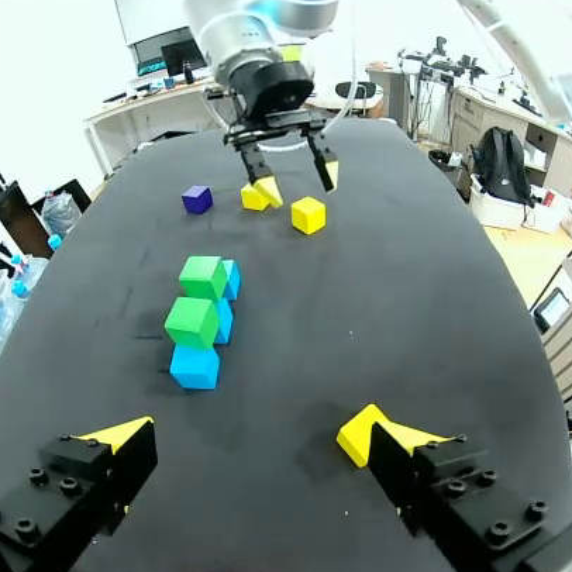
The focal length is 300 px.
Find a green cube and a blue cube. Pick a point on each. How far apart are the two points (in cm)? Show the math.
Green cube: pixel (193, 321), depth ~ 21.3 cm
Blue cube: pixel (196, 365), depth ~ 22.3 cm
Difference in the image plane ~ 3.4 cm
Depth difference = 22.3 - 21.3 = 1.0 cm
Distance = sqrt(difference in the image plane**2 + depth difference**2) = sqrt(3.4**2 + 1.0**2) = 3.5 cm
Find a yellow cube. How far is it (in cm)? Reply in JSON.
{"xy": [309, 213], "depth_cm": 32.1}
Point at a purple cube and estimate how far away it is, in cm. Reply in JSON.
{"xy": [196, 199], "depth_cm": 38.5}
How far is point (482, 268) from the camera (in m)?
0.278
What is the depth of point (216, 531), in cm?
17.0
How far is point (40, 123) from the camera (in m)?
1.565
